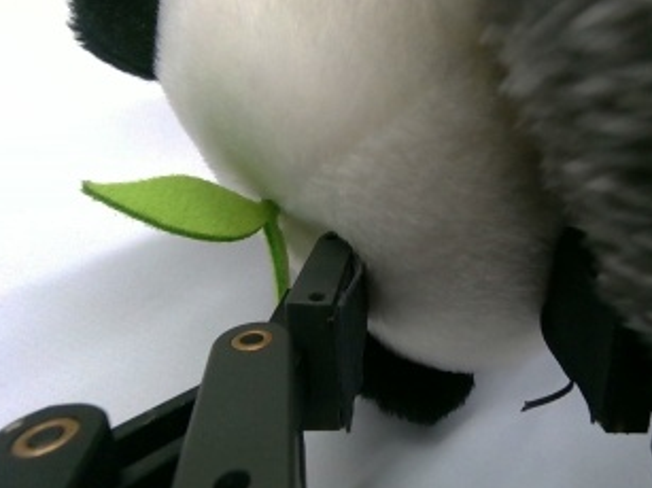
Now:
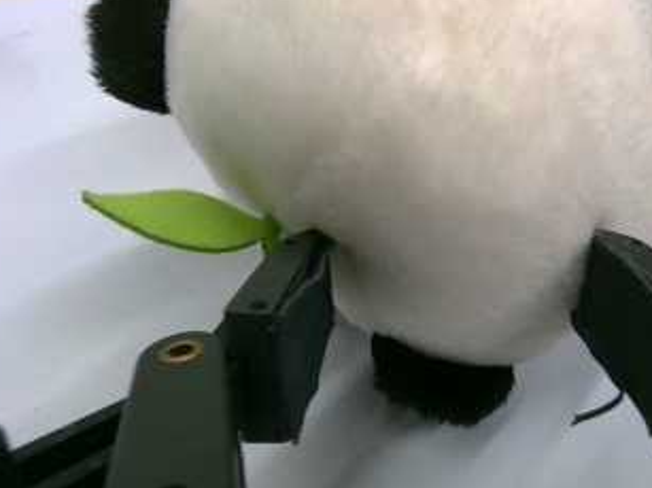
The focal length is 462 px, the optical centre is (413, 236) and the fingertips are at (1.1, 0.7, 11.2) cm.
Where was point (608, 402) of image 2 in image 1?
[558, 390]
